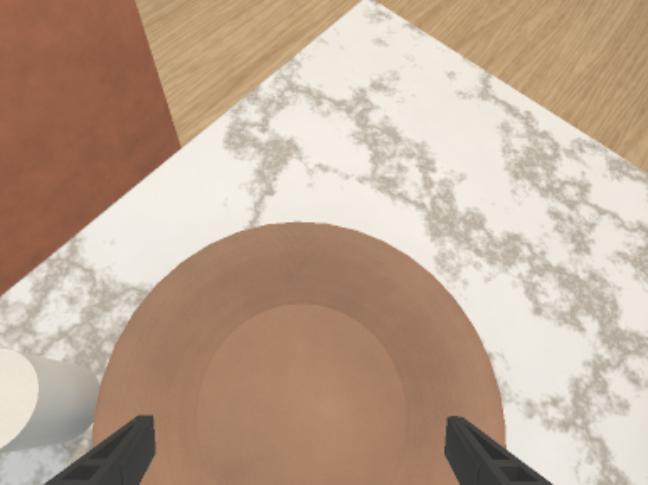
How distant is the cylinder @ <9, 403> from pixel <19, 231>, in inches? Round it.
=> A string stretched from pixel <19, 231> to the cylinder @ <9, 403> would measure 26 inches.
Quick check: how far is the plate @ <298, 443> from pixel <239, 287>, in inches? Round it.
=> The distance separating the plate @ <298, 443> and pixel <239, 287> is roughly 3 inches.
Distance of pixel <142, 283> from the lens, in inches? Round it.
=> Relative to the camera, pixel <142, 283> sits at a depth of 8 inches.
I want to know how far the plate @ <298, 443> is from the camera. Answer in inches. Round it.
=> Measured from the camera, the plate @ <298, 443> is 7 inches away.
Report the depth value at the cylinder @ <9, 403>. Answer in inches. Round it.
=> The distance from the camera to the cylinder @ <9, 403> is 5 inches.
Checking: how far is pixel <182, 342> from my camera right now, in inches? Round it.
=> Pixel <182, 342> is at a depth of 7 inches.
